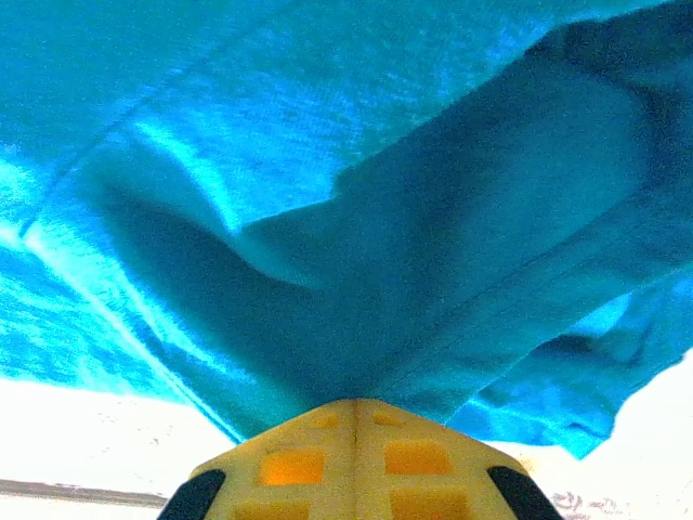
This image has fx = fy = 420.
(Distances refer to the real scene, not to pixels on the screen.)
Pixel <73, 489> and pixel <378, 187>: distance? No need to be exact. Use a full sentence.
Answer: Going straight from pixel <73, 489> to pixel <378, 187> covers 20 centimeters.
Estimate the camera's range to pixel <345, 460>. No need to be exact. Use a full sentence.
Answer: The camera is separated from pixel <345, 460> by 7 centimeters.
distance camera pixel <445, 432>
No need to be exact. Use a full sentence.
Answer: From the viewpoint of this photo, pixel <445, 432> is 7 centimeters away.
